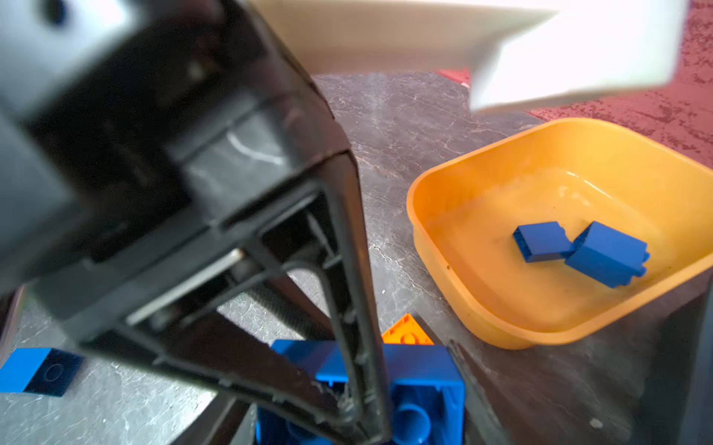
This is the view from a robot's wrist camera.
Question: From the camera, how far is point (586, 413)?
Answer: About 17.8 cm.

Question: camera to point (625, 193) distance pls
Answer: About 26.3 cm.

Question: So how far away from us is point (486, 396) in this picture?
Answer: About 6.4 cm.

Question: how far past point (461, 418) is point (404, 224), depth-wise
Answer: About 23.4 cm.

